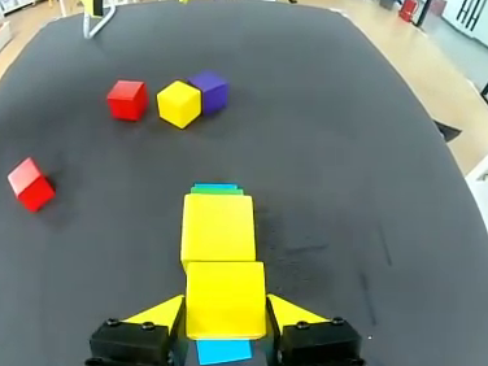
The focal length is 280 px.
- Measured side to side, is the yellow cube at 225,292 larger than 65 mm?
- no
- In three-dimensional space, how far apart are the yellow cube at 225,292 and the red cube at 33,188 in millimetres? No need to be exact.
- ~192 mm
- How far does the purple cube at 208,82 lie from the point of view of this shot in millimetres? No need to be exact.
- That's 253 mm.
